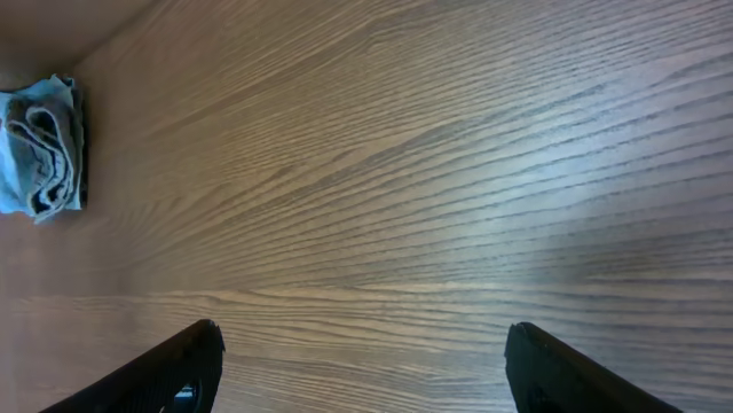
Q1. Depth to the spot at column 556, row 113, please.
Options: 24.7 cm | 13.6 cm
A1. 24.7 cm

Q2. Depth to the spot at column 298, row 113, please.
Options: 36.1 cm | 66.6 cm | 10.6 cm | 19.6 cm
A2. 36.1 cm

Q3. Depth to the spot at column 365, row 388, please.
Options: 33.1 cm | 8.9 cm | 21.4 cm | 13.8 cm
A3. 33.1 cm

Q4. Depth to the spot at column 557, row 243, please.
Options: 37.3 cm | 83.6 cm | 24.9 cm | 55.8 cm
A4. 24.9 cm

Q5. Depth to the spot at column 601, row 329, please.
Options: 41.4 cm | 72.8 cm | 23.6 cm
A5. 23.6 cm

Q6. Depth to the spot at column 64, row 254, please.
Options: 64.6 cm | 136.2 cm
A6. 64.6 cm

